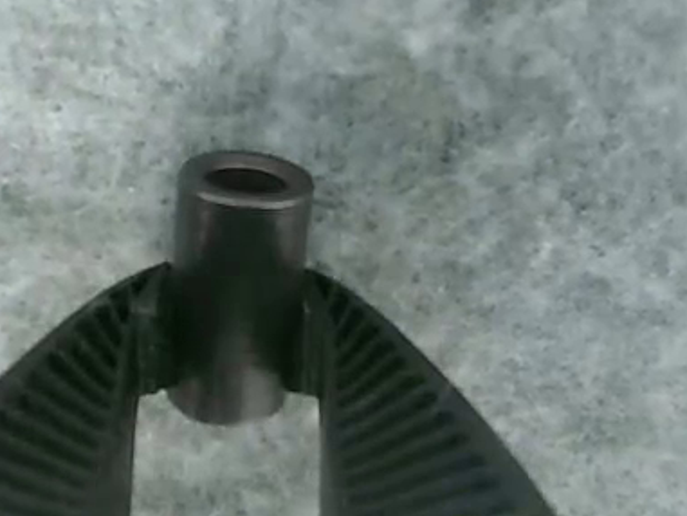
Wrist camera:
> Planning a pinch grasp: is the black sleeve narrower than the 4 cm finger gap?
A) No
B) Yes
B)
> longest dimension the black sleeve
A) 3.9 cm
B) 5.5 cm
C) 7.8 cm
A)
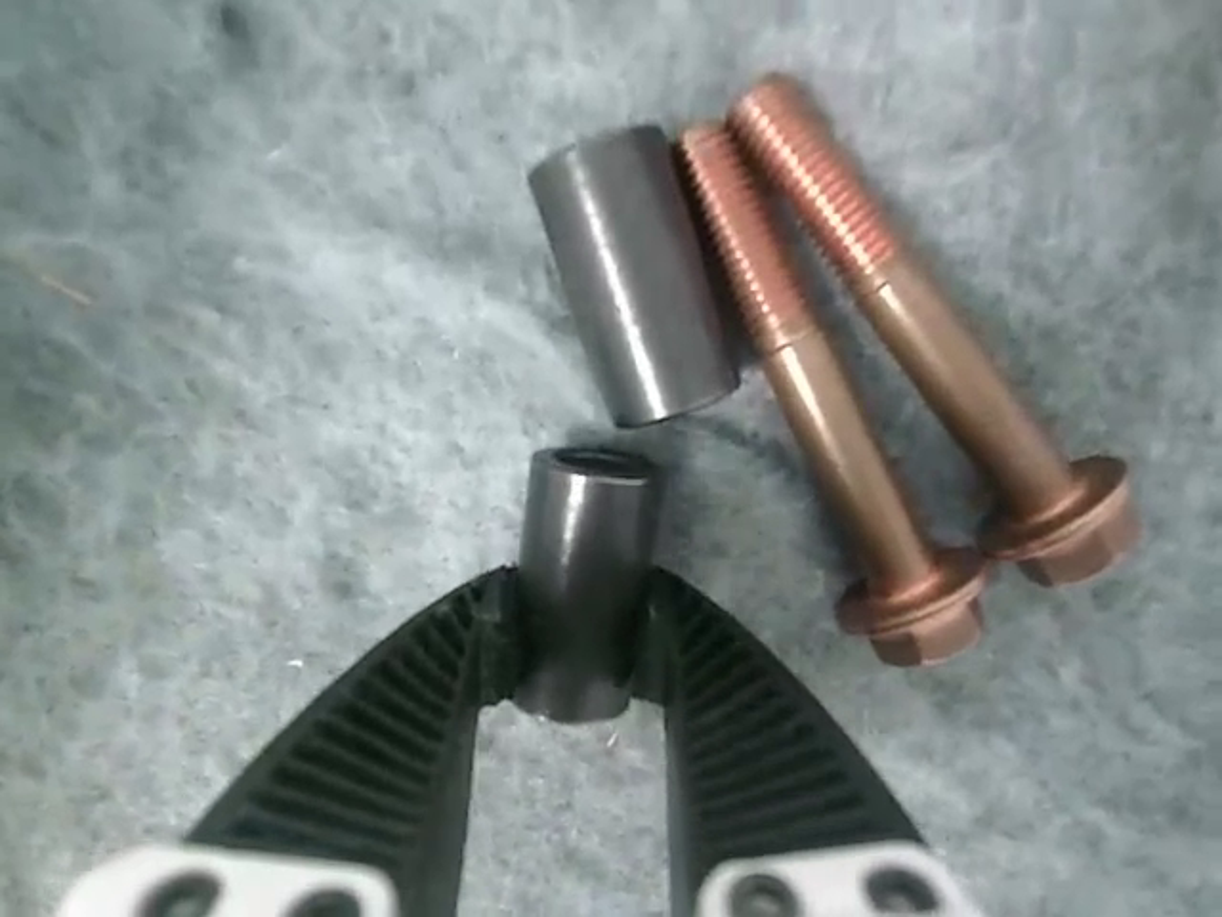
> longest dimension the dark sleeve
A) 3.8 cm
B) 1.7 cm
A)
